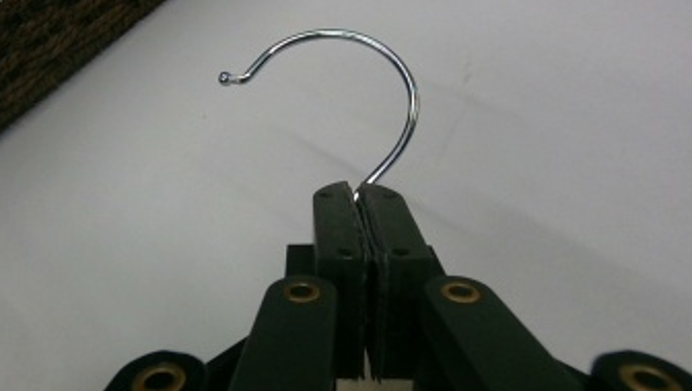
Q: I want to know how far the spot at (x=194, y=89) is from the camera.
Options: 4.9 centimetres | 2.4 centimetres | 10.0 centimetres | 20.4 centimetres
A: 20.4 centimetres
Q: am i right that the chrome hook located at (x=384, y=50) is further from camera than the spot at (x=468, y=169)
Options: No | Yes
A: Yes
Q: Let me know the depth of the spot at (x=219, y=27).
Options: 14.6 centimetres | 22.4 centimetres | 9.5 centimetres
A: 22.4 centimetres
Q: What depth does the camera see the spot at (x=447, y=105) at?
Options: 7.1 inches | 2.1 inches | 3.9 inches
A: 7.1 inches
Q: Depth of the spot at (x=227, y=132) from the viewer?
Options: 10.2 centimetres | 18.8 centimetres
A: 18.8 centimetres
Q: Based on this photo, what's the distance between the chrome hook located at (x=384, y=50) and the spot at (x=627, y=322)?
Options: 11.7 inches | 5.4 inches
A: 5.4 inches
